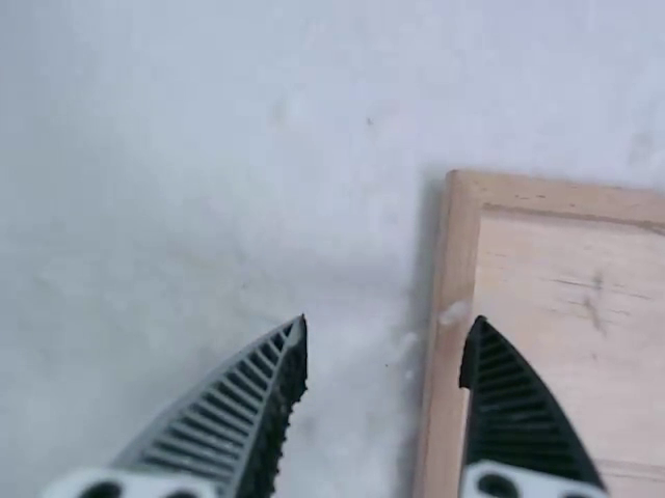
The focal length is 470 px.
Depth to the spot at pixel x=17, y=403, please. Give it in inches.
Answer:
~5.3 inches
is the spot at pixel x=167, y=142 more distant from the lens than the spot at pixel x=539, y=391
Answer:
Yes
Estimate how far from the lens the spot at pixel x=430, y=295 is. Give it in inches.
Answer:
~5.5 inches
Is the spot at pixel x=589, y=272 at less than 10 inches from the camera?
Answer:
Yes
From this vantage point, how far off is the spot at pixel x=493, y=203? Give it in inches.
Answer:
~5.3 inches
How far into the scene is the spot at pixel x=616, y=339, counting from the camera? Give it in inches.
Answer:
~5.6 inches
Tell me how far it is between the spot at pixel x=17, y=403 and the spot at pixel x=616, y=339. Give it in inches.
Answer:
~6.9 inches
